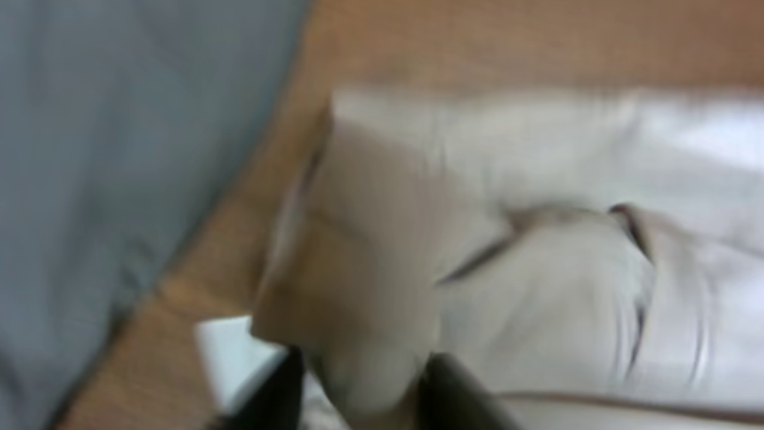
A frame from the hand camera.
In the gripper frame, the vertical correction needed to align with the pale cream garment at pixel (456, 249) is 1.0 inches down.
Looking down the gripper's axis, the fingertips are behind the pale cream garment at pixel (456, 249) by 3.5 inches.
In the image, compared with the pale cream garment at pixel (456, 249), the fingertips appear lower.
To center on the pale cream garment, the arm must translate right.
